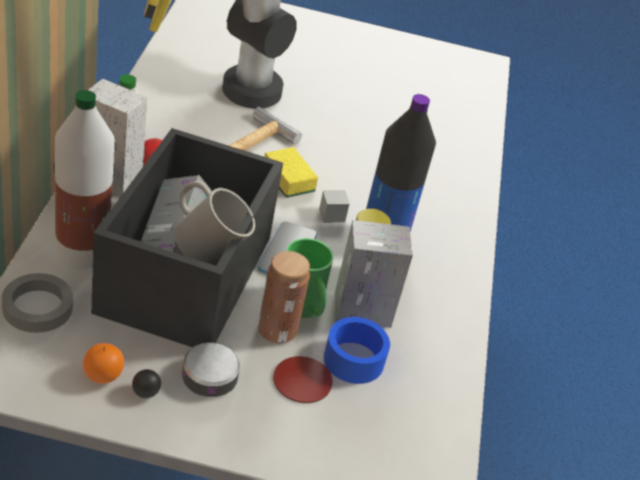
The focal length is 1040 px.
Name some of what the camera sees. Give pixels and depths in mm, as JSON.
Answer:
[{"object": "box", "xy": [373, 272], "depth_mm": 1642}, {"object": "bottle", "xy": [82, 181], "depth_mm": 1591}]

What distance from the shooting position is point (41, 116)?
237.6cm

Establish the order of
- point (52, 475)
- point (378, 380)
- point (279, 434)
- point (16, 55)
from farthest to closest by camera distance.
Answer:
1. point (52, 475)
2. point (16, 55)
3. point (378, 380)
4. point (279, 434)

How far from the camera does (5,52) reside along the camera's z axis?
2.063m

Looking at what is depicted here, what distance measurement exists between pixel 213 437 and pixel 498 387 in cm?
136.3

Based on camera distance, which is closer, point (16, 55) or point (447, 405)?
point (447, 405)

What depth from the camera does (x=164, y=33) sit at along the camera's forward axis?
7.552 ft

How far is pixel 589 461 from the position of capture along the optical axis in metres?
2.573

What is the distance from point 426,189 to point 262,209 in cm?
46.7

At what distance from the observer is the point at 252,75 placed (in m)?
2.113

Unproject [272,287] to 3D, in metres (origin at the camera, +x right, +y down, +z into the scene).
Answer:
(-0.072, 0.072, 1.583)

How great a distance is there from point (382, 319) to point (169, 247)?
36.7 centimetres

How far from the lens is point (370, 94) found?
2254 millimetres

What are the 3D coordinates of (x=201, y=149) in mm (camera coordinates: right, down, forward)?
(-199, -152, 1749)

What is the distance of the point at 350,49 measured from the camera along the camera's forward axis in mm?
2383

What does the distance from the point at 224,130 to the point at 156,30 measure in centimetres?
32.2

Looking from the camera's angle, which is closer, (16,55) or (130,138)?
(130,138)

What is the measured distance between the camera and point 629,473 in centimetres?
256.5
